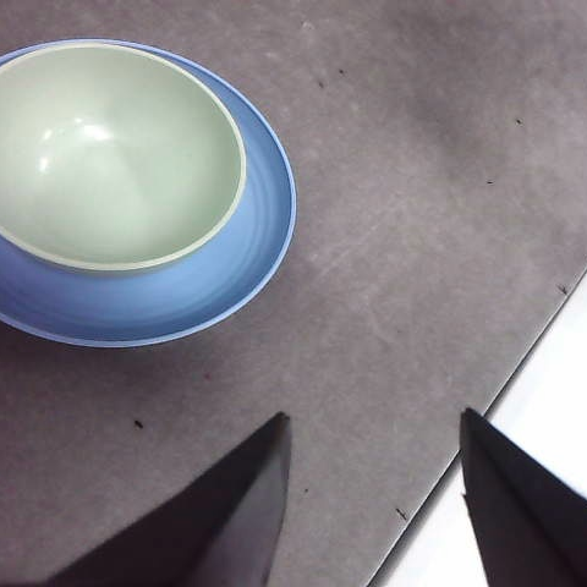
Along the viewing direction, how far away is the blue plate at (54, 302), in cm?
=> about 28.0 cm
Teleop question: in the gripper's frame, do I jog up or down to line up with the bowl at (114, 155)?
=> up
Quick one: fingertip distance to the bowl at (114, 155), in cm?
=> about 29.3 cm
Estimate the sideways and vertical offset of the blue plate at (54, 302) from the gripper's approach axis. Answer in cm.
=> 16.3 cm left; 3.1 cm down
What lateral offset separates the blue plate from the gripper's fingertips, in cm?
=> 16.3 cm left
